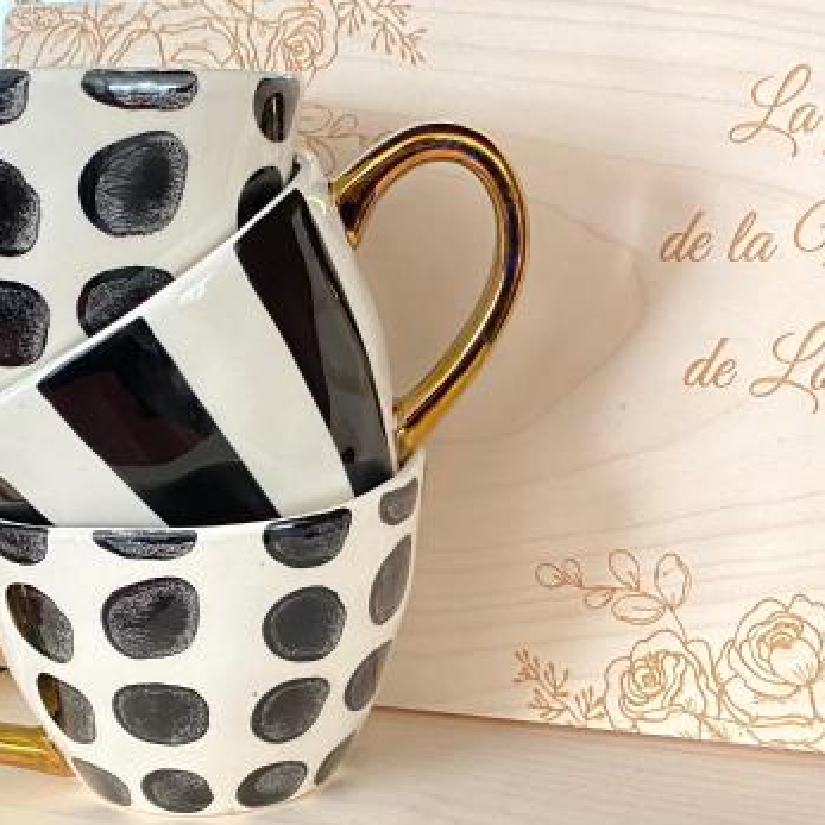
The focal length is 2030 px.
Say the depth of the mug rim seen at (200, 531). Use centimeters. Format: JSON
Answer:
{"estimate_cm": 40.2}
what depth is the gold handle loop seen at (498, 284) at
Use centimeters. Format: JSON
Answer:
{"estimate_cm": 43.7}
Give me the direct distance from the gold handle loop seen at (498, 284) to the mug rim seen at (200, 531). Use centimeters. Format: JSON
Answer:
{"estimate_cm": 8.7}
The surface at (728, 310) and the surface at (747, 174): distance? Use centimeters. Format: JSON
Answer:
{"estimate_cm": 3.0}
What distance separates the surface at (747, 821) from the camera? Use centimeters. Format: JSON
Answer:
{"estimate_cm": 43.8}
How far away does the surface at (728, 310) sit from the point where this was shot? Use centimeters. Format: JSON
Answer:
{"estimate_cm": 45.8}
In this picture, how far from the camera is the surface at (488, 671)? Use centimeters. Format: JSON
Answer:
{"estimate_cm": 48.6}
